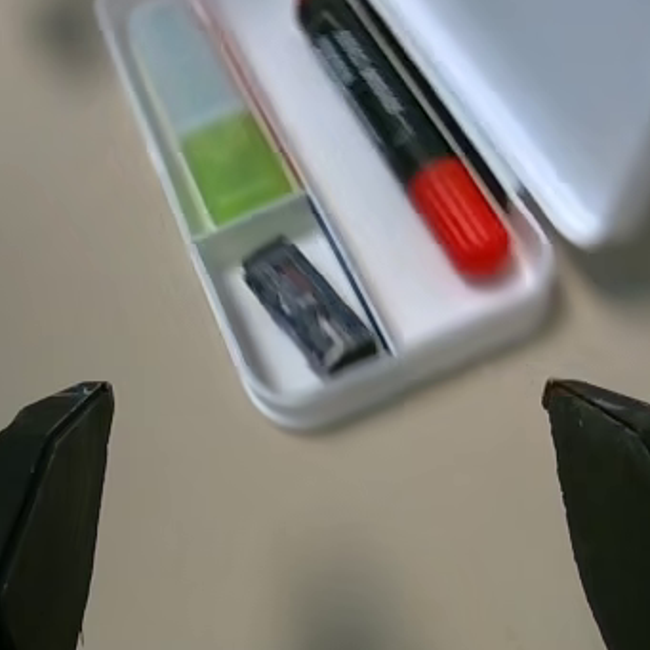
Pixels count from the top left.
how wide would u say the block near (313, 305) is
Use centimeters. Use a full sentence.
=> The estimated width of the block near (313, 305) is 1.7 centimeters.
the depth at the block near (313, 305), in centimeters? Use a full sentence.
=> The block near (313, 305) appears at a camera distance of 19.9 centimeters.
